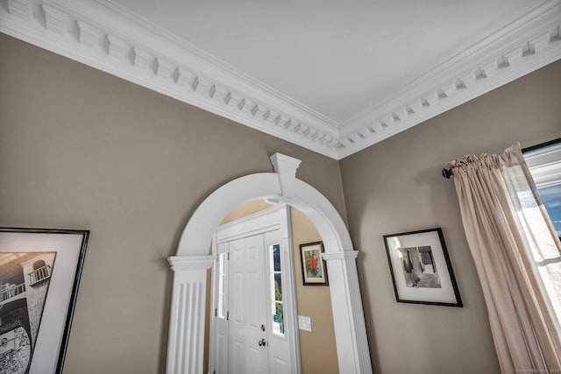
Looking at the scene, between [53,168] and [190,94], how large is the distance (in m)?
0.86

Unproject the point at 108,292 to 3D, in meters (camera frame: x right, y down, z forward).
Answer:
(-0.76, 0.46, 1.08)

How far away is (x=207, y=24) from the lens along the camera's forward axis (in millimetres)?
1342

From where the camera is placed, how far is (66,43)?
4.06 ft

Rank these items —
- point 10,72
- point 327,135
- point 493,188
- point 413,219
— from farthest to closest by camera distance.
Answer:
point 327,135
point 413,219
point 493,188
point 10,72

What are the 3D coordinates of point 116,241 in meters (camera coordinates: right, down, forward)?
(-0.77, 0.25, 1.15)

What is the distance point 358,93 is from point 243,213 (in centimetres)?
233

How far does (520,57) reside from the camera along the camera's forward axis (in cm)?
150

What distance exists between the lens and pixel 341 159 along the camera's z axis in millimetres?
2543

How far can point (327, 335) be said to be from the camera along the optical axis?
2.32 metres

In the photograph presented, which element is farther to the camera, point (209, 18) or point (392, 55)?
point (392, 55)

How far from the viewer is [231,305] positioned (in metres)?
3.41

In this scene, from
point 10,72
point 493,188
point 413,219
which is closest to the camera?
point 10,72

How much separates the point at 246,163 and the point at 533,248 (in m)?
1.77

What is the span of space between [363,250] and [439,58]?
1567 mm

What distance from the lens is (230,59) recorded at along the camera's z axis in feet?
5.20

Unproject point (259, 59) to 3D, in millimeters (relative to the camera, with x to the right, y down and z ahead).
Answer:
(-139, -824, 1590)

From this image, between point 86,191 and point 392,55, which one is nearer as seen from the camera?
point 86,191

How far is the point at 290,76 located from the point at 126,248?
1.46m

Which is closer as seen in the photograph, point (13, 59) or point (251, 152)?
point (13, 59)

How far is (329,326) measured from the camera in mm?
2320

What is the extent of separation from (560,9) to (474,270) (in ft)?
5.04

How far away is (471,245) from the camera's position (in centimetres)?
153
